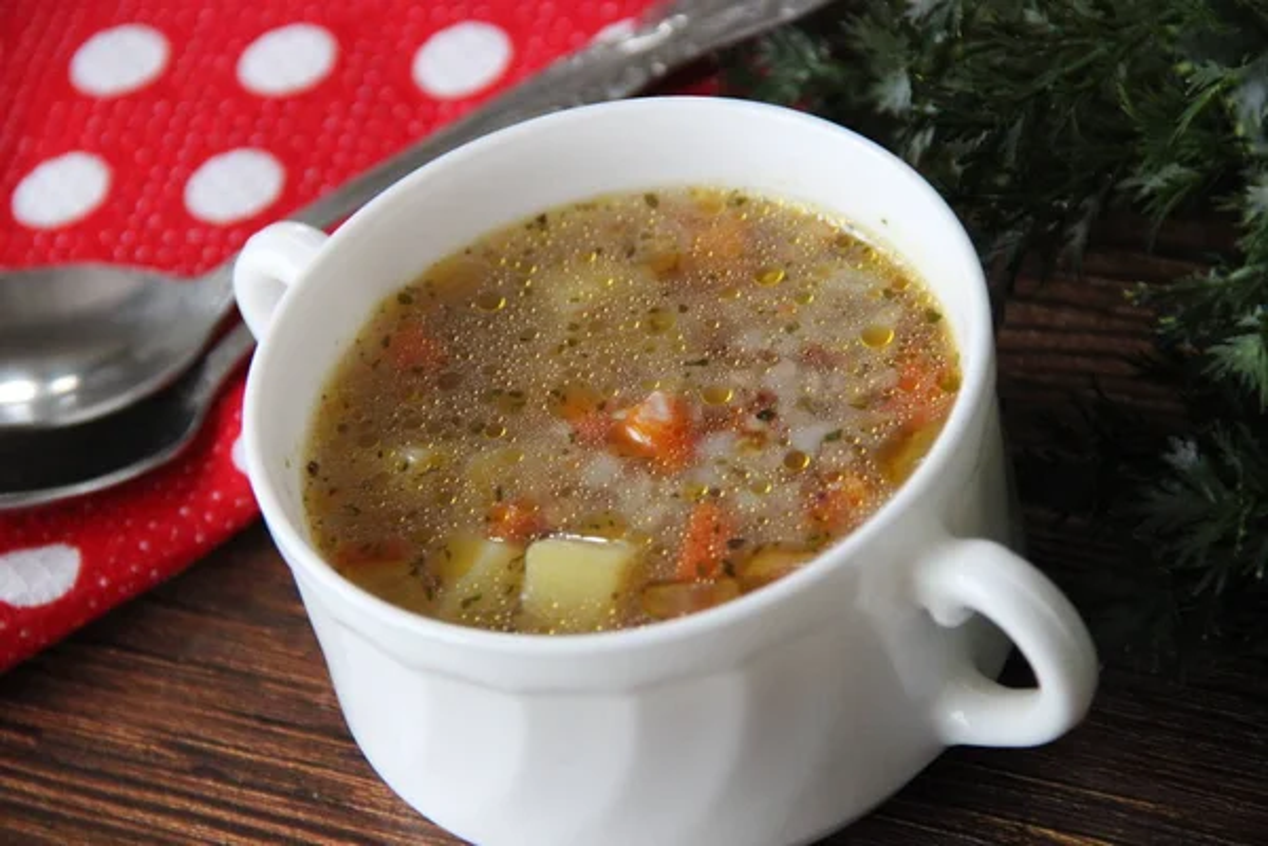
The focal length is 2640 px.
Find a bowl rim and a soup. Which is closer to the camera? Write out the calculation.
Bowl rim: at (713, 616), depth ~ 38.0 cm
Soup: at (622, 411), depth ~ 44.3 cm
Depths: 38.0 < 44.3
Closer to the camera: bowl rim
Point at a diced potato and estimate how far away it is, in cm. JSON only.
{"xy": [575, 584], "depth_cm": 41.2}
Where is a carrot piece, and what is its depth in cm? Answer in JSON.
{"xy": [658, 430], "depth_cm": 43.6}
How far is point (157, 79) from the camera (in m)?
0.601
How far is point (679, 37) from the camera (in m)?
0.562
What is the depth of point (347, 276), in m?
0.459
